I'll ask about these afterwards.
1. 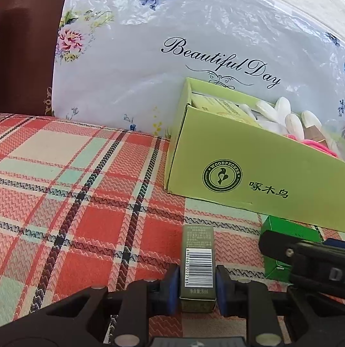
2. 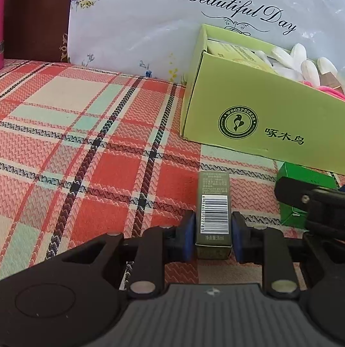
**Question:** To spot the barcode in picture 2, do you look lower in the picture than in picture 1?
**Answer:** no

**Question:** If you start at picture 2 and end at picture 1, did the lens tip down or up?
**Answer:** up

